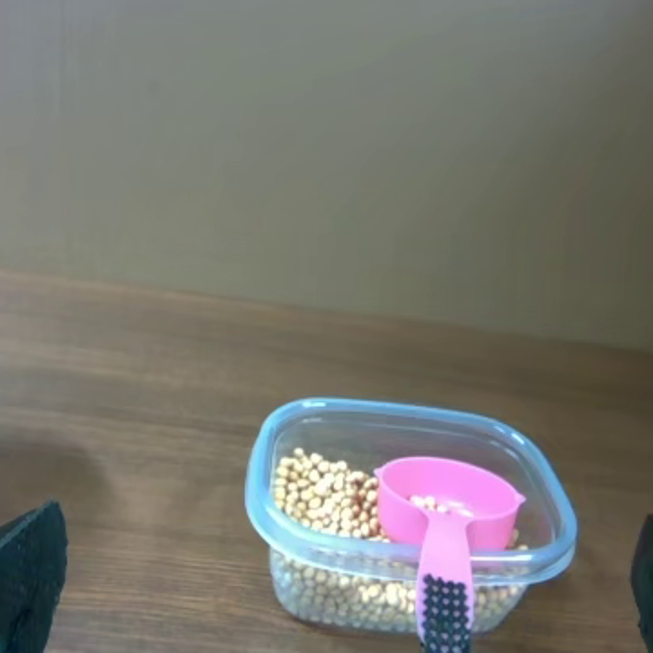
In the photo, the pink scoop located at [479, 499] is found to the right of the gripper.
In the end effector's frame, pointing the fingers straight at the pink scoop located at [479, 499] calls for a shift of 7 centimetres to the right and 16 centimetres down.
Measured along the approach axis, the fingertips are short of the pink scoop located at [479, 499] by 19 centimetres.
